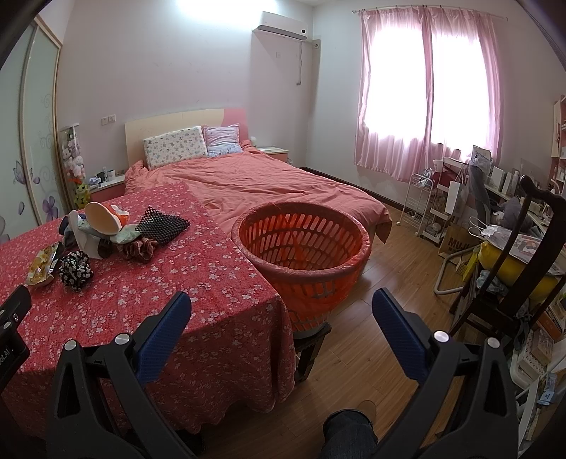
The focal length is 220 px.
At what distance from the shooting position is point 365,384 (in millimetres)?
745

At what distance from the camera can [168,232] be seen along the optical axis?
0.36m

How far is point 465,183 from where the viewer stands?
134.8 centimetres

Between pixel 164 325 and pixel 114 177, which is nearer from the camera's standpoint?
pixel 164 325

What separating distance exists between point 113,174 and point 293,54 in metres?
2.85

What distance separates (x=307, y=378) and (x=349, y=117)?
113.78 inches

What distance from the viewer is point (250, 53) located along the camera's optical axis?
211.3cm

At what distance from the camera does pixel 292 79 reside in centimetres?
263.2

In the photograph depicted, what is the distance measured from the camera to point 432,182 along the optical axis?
160.1cm

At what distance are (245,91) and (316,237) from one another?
8.510 feet

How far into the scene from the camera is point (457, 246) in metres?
1.42

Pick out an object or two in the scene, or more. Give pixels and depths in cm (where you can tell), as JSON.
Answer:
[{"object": "bed", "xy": [265, 184], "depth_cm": 145.6}, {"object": "wooden floor", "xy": [389, 282]}, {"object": "dark wooden chair", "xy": [509, 254]}, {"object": "wrapper", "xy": [41, 267]}]

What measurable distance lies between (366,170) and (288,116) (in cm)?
136.9

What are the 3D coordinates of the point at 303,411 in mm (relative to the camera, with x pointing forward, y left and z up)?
(655, -82, -740)

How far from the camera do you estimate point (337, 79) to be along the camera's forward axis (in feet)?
8.10

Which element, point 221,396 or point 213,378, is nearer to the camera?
point 213,378

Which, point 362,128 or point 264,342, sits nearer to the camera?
point 264,342

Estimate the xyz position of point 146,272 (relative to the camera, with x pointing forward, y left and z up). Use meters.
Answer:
(0.287, 0.212, -0.065)
